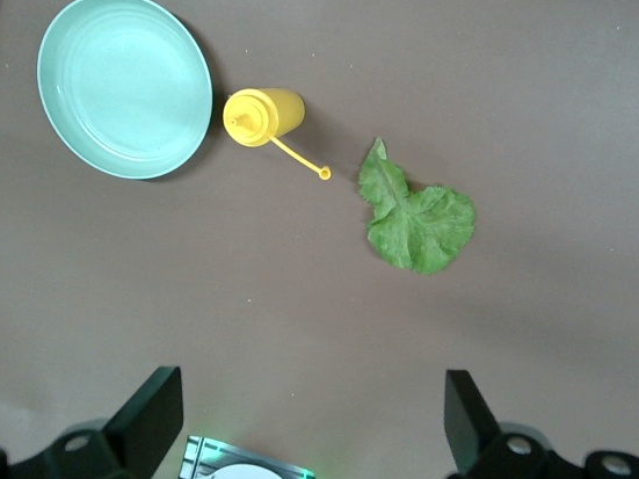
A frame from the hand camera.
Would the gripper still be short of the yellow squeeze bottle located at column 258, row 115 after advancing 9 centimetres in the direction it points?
Yes.
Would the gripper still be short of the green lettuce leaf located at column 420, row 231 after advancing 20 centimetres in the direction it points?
Yes.
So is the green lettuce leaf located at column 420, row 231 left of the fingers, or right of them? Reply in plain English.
For alignment with the green lettuce leaf located at column 420, row 231, the direction of travel is right.
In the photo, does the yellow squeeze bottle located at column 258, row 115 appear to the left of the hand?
Yes.
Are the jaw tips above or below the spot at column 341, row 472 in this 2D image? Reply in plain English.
The jaw tips appear above the spot at column 341, row 472 in the 2D image.
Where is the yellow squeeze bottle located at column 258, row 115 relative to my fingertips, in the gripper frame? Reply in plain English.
In the gripper frame, the offset from the fingertips to the yellow squeeze bottle located at column 258, row 115 is 5.9 centimetres to the left, 11.8 centimetres up and 21.3 centimetres forward.
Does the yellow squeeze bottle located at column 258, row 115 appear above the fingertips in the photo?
Yes.
